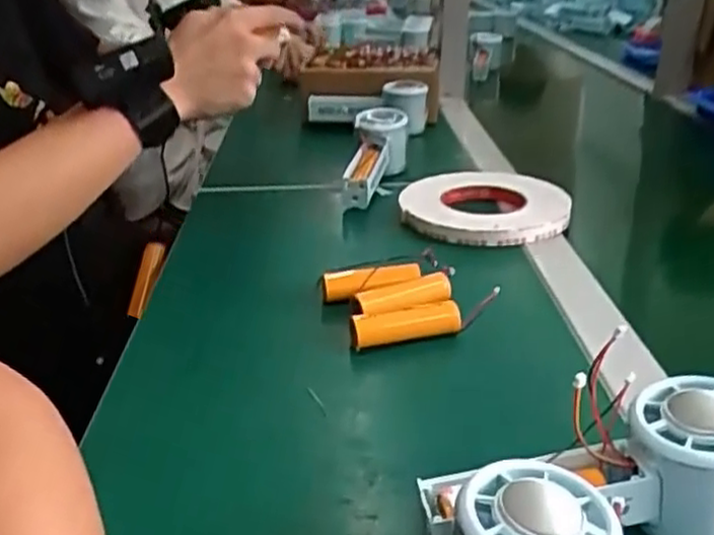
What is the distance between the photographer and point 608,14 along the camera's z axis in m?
1.895

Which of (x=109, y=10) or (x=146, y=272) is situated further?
(x=109, y=10)

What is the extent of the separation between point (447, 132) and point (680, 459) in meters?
0.655

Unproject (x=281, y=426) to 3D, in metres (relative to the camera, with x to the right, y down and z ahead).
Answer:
(-0.043, 0.091, 0.418)

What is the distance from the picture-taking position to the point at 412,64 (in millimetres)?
994

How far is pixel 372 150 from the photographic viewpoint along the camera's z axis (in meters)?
0.767

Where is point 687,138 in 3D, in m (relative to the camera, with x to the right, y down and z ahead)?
(0.497, -0.195, 1.104)

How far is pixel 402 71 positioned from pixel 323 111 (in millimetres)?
116

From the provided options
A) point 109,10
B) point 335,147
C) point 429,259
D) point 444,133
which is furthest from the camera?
point 109,10

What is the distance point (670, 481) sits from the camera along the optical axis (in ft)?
0.991

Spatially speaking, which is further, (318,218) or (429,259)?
(318,218)

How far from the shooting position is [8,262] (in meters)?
0.538

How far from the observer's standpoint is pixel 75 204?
1.804 feet

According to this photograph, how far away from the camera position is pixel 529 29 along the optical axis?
1.913m

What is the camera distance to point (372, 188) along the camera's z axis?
75.2 cm

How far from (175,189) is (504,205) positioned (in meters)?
0.778

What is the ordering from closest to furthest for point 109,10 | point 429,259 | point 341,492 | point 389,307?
point 341,492 → point 389,307 → point 429,259 → point 109,10

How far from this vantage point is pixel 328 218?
27.23 inches

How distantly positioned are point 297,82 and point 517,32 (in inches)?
44.89

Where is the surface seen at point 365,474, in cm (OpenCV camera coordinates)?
(0.4, 10.3, 36.5)

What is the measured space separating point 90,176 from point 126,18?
2.251 feet

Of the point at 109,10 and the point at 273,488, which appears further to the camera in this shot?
the point at 109,10

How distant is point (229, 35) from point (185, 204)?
29.74 inches
